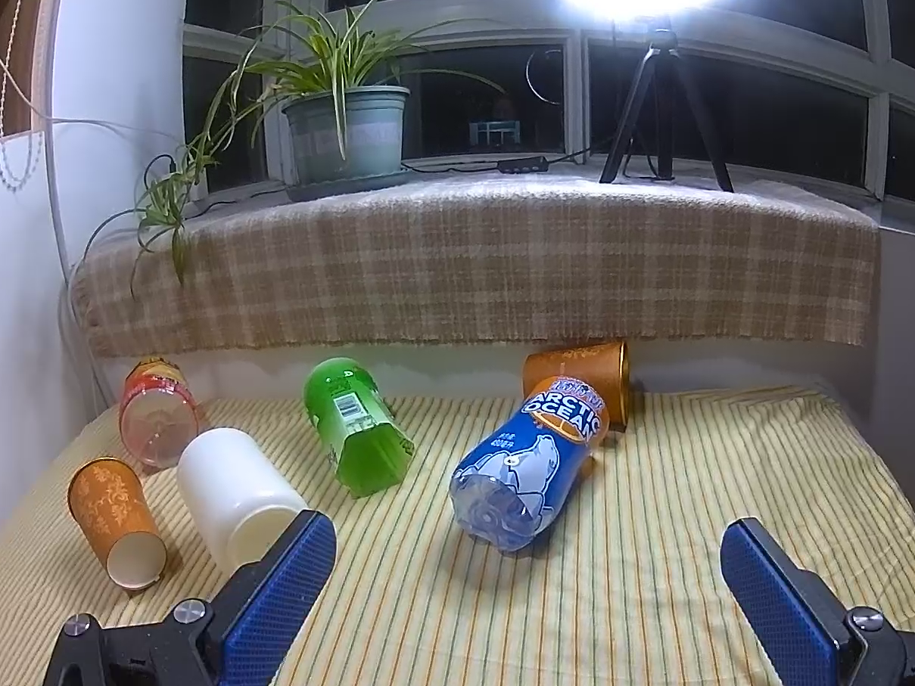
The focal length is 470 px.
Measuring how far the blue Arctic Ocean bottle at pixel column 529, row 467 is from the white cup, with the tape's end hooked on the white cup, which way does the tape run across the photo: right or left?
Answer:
Right.
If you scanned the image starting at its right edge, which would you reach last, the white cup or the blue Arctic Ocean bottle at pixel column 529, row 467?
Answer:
The white cup.
